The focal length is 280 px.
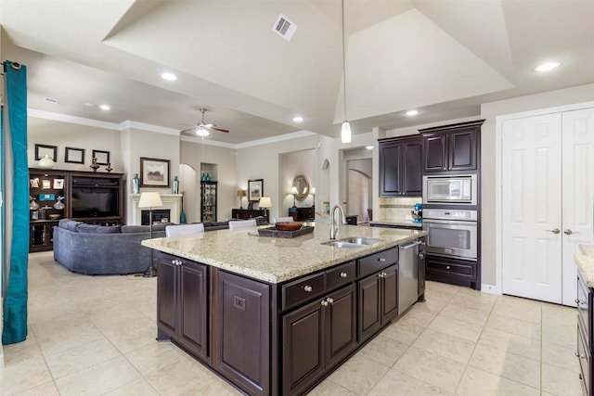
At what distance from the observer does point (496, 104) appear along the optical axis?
3.88 metres

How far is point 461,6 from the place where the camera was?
99.2 inches

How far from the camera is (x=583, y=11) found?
2.15 metres

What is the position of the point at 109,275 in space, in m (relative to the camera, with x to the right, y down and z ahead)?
(-3.19, 1.32, 4.80)

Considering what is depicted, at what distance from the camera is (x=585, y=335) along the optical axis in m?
1.52

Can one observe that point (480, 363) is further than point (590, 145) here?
No

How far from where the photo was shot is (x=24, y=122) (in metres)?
2.62

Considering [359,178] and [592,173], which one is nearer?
[592,173]

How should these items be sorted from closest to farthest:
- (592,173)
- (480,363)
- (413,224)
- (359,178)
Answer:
(480,363), (592,173), (413,224), (359,178)

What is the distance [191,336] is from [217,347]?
350 millimetres

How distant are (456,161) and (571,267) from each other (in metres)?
1.86

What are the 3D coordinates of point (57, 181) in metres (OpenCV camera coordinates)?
(-5.82, -0.40, 6.86)

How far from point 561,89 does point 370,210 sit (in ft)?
21.9

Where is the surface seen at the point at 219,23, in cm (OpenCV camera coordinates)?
(-73, -165, 268)

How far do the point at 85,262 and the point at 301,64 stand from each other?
4.73m

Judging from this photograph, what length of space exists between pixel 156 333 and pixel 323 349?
71.0 inches

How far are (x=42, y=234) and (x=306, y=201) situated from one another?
7.67m

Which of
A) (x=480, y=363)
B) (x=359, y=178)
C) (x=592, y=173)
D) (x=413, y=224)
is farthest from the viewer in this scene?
(x=359, y=178)

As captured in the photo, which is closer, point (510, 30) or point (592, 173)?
point (510, 30)

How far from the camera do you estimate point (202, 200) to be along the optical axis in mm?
9859

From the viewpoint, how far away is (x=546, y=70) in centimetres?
298

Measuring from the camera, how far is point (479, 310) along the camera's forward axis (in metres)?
3.36

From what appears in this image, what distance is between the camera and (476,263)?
407 centimetres
